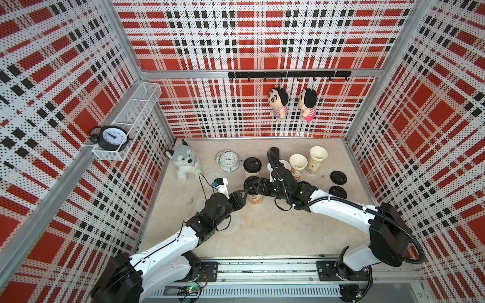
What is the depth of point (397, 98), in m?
0.860
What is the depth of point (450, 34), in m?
0.627
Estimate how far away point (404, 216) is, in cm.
82.5
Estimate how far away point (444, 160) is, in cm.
64.9
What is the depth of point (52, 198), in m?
0.500
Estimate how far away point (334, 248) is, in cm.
81.0
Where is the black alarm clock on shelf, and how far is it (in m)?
(115, 139), 0.652 m
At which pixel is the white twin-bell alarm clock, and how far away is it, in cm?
(227, 161), 107.0 cm
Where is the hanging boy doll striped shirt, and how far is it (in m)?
(279, 98), 0.925 m
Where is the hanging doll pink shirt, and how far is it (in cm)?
(307, 101), 95.9 cm
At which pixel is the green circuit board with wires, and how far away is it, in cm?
(186, 294), 72.5 cm
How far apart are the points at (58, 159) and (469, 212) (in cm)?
125.4
